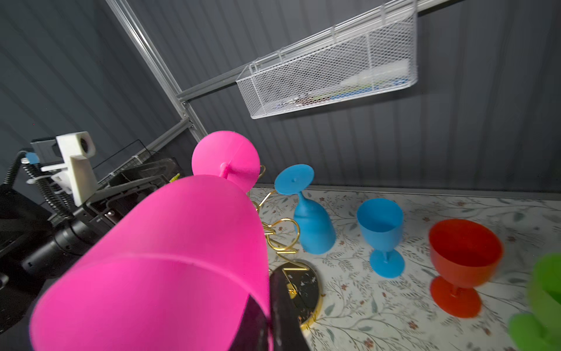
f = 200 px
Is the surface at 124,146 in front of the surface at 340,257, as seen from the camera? No
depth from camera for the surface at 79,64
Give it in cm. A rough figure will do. 61 centimeters.
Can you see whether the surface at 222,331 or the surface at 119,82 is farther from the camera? The surface at 119,82 is further.
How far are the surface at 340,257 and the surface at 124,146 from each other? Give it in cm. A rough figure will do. That's roughly 79 centimeters.
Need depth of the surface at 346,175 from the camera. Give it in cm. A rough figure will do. 72 centimeters, roughly.
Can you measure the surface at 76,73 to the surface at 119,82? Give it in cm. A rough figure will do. The distance is about 11 centimeters.
